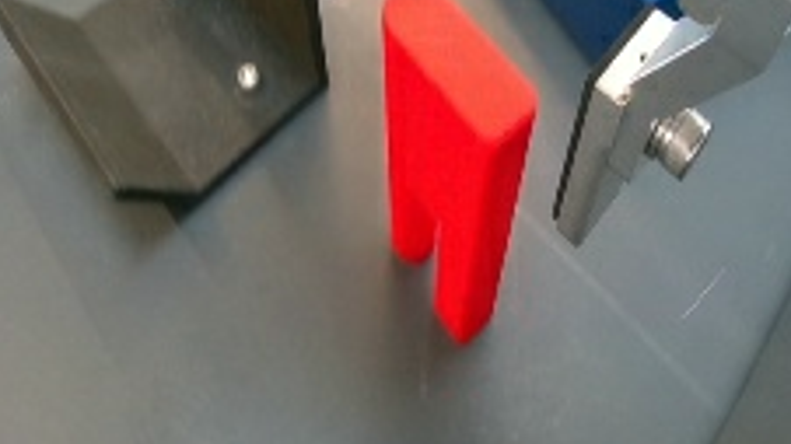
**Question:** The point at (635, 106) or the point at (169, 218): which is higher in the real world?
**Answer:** The point at (635, 106)

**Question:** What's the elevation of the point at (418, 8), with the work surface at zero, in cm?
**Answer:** About 10 cm

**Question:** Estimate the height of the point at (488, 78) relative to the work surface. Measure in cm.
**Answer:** About 10 cm

